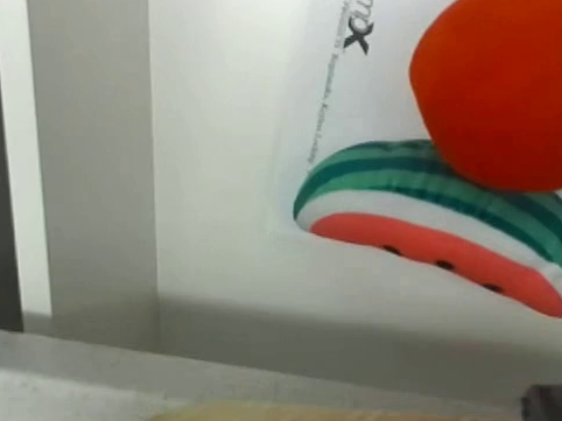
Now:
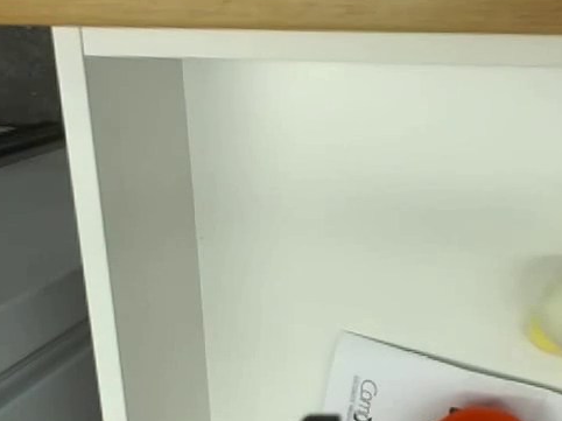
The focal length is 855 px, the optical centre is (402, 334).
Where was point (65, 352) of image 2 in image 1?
out of view
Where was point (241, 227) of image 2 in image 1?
out of view
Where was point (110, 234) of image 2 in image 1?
out of view
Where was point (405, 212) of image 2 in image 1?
out of view
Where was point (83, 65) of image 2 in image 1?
out of view
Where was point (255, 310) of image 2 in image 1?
out of view
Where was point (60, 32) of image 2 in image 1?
out of view
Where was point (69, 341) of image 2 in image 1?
out of view
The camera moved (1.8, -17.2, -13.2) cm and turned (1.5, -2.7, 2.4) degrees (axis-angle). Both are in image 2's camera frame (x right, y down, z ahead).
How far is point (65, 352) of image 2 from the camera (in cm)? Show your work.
Same point in image 1: out of view, so can't triangulate
Depth by eye ≈ 58.0 cm
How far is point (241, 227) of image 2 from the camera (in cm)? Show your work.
Same point in image 1: out of view, so can't triangulate
Depth by eye ≈ 48.7 cm
